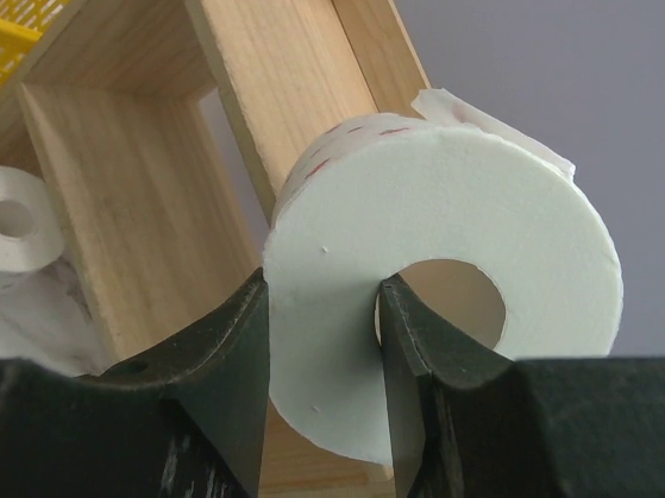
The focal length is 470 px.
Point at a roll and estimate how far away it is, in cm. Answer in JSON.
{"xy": [12, 231], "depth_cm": 45.2}
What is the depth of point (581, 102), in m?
0.475
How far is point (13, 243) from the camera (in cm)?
43.7
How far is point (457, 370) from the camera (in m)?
0.069
